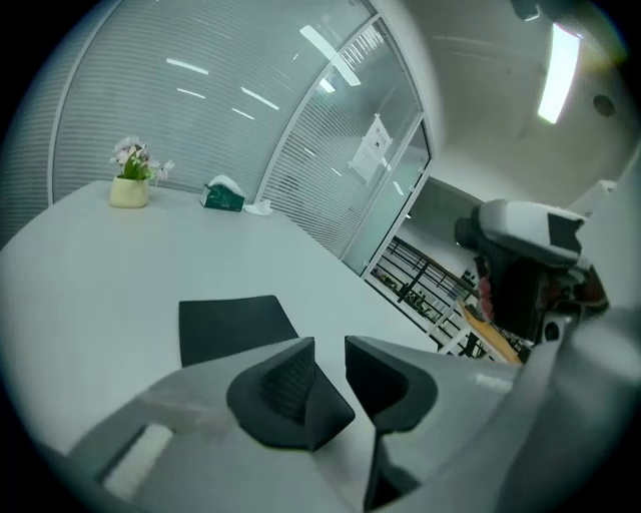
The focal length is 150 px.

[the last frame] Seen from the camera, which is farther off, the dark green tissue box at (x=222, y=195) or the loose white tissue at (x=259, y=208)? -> the loose white tissue
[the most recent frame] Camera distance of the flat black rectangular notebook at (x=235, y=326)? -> 6.9 inches
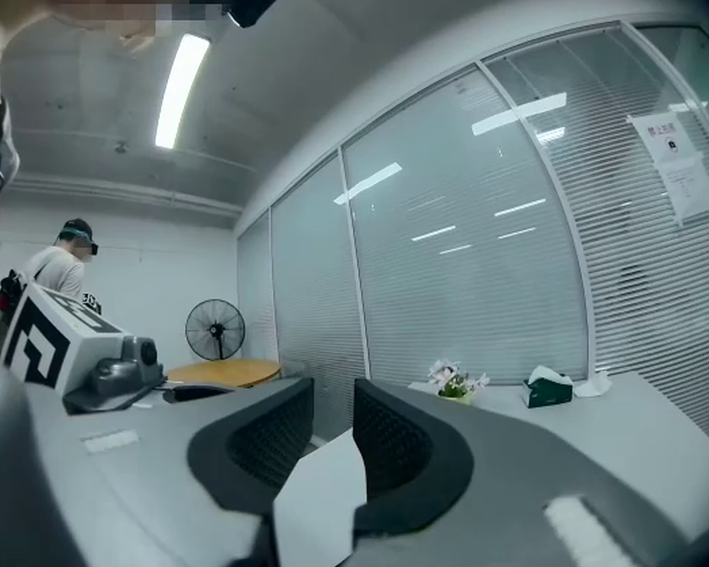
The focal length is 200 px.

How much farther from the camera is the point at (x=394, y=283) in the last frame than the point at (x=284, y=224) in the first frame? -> 14.8 inches
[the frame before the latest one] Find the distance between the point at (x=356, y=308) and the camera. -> 14.0 inches
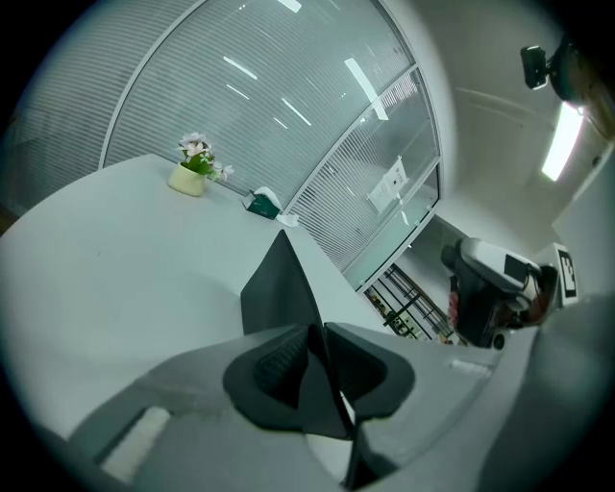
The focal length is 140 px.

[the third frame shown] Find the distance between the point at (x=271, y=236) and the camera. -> 20.8 inches
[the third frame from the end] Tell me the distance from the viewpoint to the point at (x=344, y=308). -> 13.2 inches
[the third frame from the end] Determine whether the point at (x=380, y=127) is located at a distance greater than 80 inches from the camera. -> no
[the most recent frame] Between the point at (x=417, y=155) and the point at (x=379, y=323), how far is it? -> 56.9 inches
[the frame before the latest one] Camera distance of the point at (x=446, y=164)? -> 34.2 inches
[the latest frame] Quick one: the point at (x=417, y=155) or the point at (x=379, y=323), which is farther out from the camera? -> the point at (x=417, y=155)
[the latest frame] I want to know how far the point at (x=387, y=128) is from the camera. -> 29.7 inches
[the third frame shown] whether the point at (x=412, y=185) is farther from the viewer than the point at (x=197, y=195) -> yes
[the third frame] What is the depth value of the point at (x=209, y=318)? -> 6.8 inches
